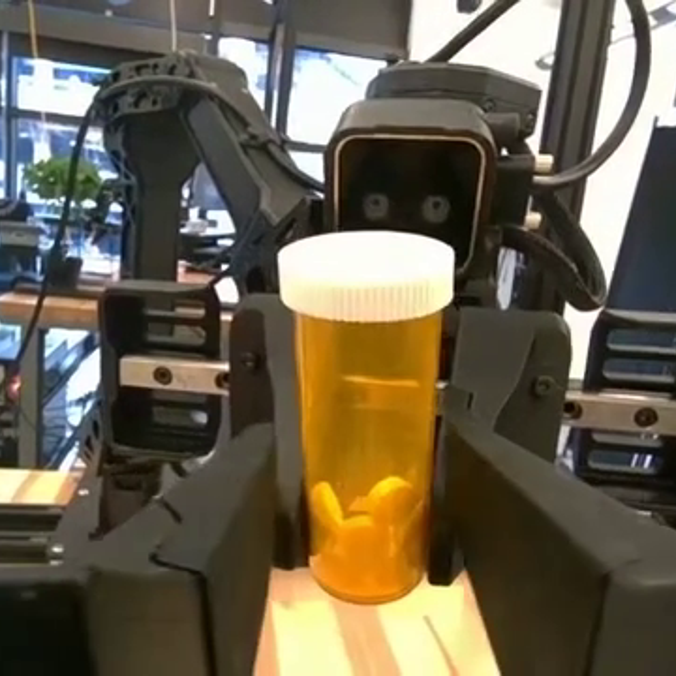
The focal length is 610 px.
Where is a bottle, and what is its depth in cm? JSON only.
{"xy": [363, 280], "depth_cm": 8.4}
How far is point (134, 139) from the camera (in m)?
0.462
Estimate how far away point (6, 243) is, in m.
4.054
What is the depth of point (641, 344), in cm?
17.5
